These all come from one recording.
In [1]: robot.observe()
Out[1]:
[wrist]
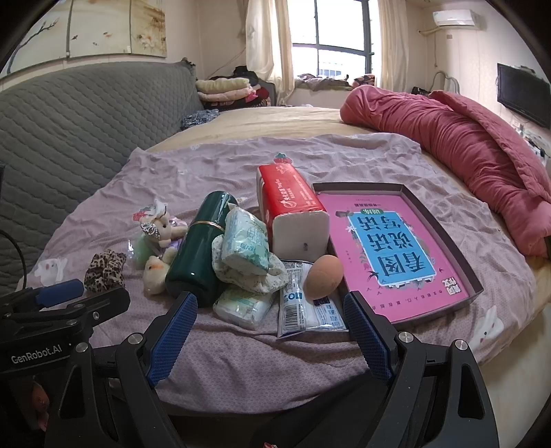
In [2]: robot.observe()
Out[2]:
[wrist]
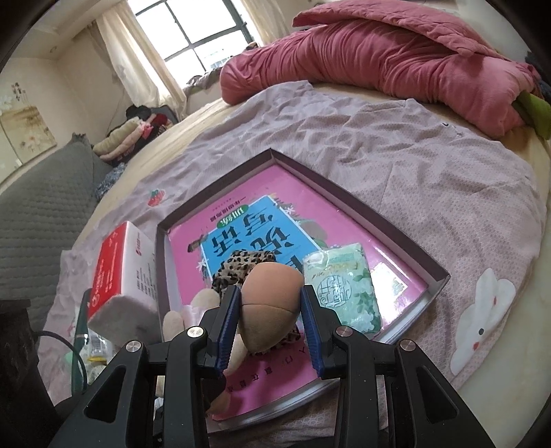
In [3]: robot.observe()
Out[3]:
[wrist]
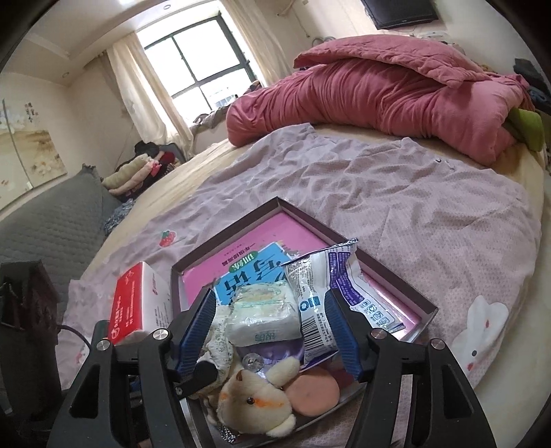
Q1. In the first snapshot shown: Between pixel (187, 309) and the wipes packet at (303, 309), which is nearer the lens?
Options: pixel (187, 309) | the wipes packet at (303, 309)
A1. pixel (187, 309)

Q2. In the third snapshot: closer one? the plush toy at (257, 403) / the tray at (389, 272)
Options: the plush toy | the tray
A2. the plush toy

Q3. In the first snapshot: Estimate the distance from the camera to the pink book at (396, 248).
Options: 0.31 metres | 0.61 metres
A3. 0.31 metres

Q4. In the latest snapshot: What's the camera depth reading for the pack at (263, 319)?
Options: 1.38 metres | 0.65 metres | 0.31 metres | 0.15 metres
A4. 0.15 metres

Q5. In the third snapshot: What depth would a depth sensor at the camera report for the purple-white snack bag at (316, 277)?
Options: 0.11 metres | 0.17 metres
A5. 0.17 metres

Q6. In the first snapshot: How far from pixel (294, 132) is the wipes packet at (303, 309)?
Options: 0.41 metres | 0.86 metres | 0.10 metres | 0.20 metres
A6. 0.86 metres

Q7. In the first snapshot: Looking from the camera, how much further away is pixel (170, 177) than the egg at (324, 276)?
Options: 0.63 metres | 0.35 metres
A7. 0.35 metres

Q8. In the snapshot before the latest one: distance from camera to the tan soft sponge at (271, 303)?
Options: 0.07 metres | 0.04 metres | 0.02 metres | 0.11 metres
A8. 0.11 metres

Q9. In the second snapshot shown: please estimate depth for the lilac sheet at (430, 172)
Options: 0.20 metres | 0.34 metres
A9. 0.20 metres

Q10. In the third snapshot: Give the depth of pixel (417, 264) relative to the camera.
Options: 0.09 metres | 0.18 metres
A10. 0.18 metres

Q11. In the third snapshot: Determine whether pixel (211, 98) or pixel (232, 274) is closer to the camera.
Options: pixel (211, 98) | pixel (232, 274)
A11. pixel (232, 274)

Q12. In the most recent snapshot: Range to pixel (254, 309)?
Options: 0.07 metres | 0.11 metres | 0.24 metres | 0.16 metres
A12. 0.16 metres

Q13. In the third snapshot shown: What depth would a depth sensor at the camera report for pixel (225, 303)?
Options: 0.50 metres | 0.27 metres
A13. 0.27 metres

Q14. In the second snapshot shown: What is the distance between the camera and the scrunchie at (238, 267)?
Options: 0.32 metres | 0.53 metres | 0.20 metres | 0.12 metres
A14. 0.20 metres

